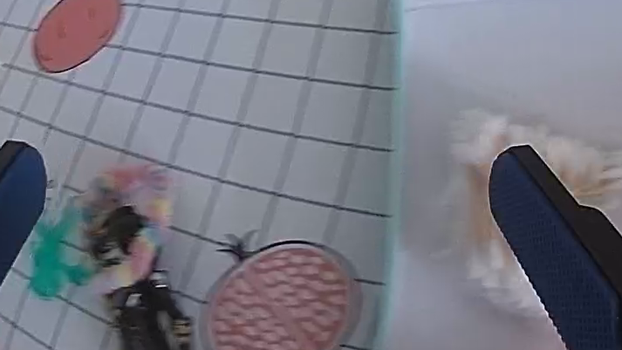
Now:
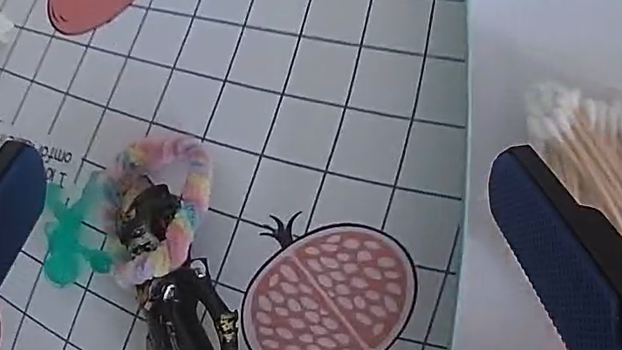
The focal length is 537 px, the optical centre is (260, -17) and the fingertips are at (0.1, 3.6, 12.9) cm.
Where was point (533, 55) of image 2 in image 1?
[466, 83]
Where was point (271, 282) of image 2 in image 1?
[228, 294]
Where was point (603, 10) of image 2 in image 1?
[537, 39]
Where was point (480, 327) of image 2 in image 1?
[417, 335]
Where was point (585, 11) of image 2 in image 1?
[519, 41]
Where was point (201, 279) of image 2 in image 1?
[161, 289]
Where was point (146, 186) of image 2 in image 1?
[115, 207]
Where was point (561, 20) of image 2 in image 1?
[494, 50]
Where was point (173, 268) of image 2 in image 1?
[137, 279]
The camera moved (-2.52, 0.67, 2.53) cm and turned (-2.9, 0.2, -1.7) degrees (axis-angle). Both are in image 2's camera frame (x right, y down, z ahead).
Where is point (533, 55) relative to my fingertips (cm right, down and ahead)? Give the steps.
Match in image 1: (466, 83)
Lens distortion: too large to triangulate
Depth by eye ~ 20.4 cm
Right of the camera ~ 11.5 cm
Down from the camera ~ 3.0 cm
From the fingertips = (right, down, depth) - fingertips = (11.5, 3.0, 20.4) - (0.1, 3.6, 12.9) = (11.4, -0.6, 7.5) cm
Between the fingers? no
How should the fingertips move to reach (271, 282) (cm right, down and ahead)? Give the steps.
Match in image 1: (228, 294)
Lens distortion: too large to triangulate
Depth by eye ~ 20.6 cm
Right of the camera ~ 0.5 cm
Down from the camera ~ 12.9 cm
From the fingertips = (right, down, depth) - fingertips = (0.5, 12.9, 20.6) - (0.1, 3.6, 12.9) = (0.4, 9.3, 7.7) cm
Between the fingers? no
